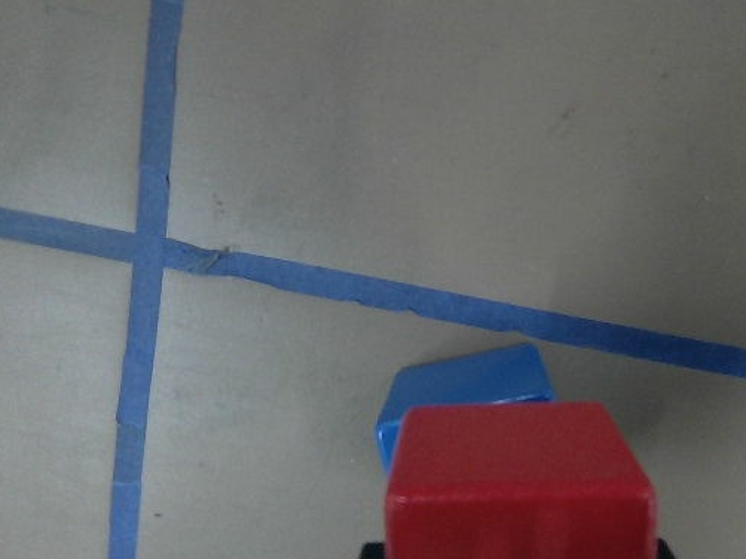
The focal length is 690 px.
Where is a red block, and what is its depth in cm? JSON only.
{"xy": [522, 506], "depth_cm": 13.1}
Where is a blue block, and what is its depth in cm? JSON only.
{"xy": [506, 373], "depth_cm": 20.3}
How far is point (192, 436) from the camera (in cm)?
24.0
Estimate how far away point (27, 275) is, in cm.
22.7
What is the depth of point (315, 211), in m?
0.22
